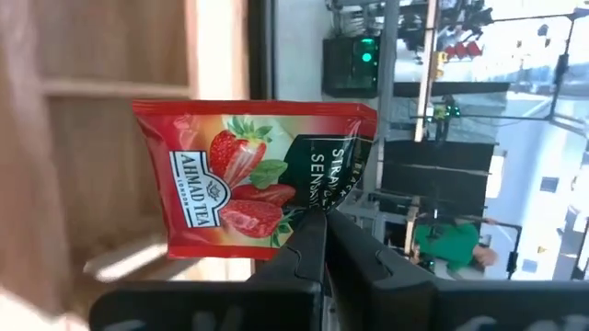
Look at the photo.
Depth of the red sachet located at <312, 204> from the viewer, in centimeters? 10.5 cm
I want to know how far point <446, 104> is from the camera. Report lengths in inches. 103.6 in
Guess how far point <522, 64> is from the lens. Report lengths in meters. 2.559 m
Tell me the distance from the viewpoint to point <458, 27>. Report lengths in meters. 2.550 m
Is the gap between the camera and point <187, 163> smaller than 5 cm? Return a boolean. false
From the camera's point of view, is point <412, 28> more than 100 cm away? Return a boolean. true
